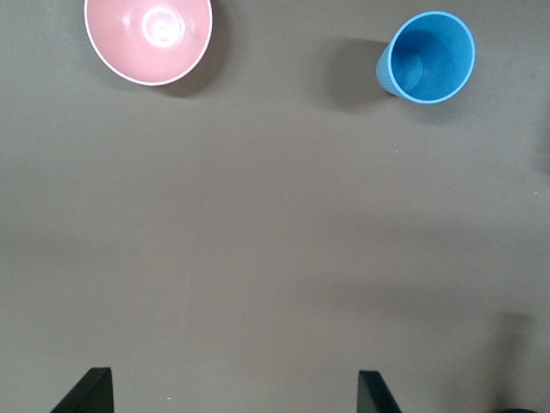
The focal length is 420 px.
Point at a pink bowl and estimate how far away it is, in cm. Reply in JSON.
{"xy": [149, 17], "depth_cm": 47.8}
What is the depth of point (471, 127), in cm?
51.5
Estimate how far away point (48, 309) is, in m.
0.59
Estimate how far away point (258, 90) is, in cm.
50.8
